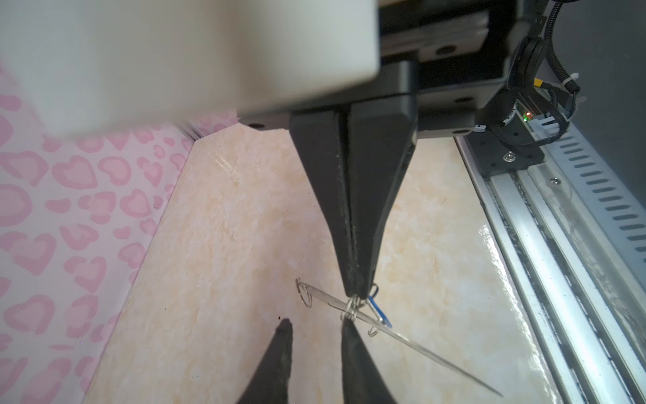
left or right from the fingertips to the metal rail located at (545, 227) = right
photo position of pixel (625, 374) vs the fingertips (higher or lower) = lower
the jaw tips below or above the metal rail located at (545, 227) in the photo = below
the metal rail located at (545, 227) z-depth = 26.3 centimeters
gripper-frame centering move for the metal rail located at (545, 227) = right by 27.3 centimeters, down by 5.6 centimeters
